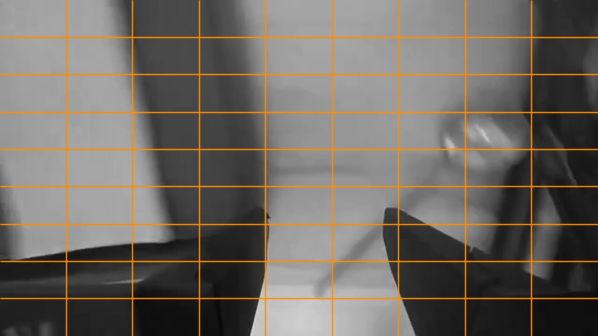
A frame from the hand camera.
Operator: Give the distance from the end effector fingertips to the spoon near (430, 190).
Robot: About 15.8 centimetres.
